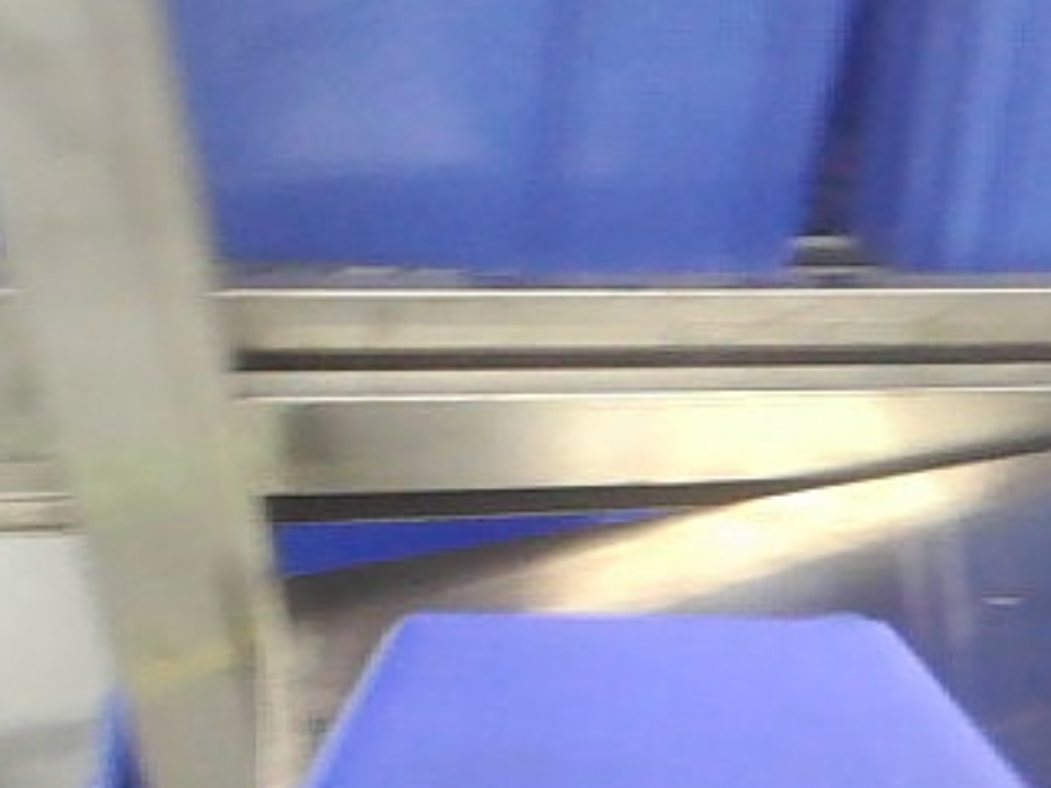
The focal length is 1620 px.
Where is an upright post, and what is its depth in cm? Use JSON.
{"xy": [113, 385], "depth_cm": 56.0}
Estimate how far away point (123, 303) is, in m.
0.55
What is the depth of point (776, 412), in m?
0.64
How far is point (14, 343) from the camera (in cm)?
58.6
